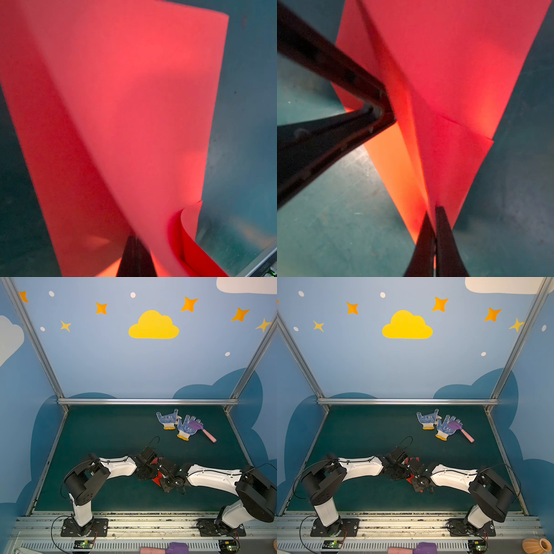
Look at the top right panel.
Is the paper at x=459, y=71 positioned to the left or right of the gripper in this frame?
Right
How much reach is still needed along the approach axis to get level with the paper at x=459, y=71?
26 millimeters
